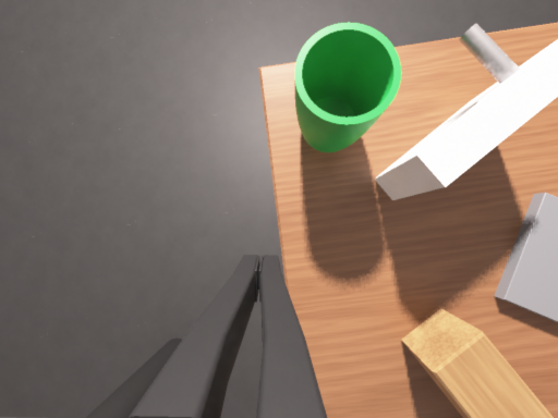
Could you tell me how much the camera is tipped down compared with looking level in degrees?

85 degrees

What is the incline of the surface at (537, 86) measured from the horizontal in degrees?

0 degrees

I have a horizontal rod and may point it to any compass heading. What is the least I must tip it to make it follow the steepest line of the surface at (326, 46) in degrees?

90 degrees

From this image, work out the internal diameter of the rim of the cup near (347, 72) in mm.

47 mm

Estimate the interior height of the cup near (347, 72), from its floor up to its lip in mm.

66 mm

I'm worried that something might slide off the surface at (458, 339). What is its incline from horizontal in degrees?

90 degrees

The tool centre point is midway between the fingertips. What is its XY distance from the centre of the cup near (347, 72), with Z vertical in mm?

114 mm

